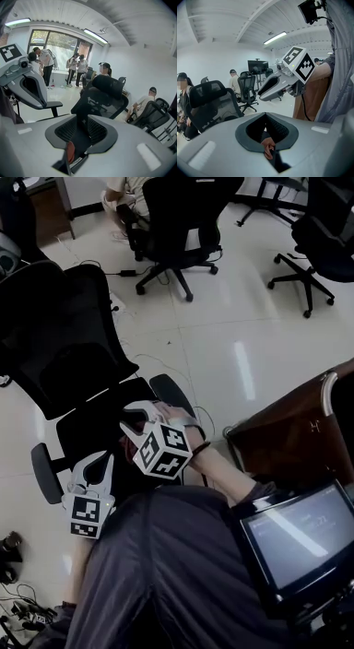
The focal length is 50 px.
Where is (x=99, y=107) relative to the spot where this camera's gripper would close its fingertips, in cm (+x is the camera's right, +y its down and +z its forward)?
(13.6, 14.4, 42.9)

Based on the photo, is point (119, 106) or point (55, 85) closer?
point (119, 106)

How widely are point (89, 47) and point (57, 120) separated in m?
3.660

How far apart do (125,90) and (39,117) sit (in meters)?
2.923

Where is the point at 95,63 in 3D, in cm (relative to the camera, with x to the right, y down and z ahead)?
(44.8, -157.0, 315.1)

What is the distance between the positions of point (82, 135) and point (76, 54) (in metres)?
2.435

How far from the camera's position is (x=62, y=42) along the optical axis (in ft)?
6.387

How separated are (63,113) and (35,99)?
1.244 meters

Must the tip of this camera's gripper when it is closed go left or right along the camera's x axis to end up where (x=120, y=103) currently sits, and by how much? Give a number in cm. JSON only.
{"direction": "right", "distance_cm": 33.0}

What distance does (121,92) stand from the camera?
41.7 centimetres

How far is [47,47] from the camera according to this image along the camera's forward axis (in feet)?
5.585

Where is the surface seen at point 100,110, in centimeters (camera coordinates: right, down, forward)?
(13.0, 23.0, 51.4)

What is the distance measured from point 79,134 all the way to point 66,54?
3.131 metres

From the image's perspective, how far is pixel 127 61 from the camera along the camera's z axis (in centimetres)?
200.6

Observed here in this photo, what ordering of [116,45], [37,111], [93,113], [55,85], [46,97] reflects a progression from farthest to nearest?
[116,45] → [55,85] → [37,111] → [93,113] → [46,97]

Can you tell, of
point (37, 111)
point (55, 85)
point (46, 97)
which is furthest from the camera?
point (55, 85)

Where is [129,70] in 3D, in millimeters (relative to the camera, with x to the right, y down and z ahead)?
(1838, -796, 1959)

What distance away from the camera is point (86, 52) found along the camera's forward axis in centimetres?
277.7

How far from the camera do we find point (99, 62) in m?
3.218

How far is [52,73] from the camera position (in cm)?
180.4

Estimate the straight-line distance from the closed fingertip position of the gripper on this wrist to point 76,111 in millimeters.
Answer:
586

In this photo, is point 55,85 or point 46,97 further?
point 55,85

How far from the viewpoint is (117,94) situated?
459 mm

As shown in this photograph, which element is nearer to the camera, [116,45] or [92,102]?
[92,102]

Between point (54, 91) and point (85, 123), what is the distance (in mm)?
1640

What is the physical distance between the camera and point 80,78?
265.1 centimetres

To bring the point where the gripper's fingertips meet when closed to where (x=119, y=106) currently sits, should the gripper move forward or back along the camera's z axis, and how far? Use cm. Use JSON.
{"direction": "forward", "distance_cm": 34.9}
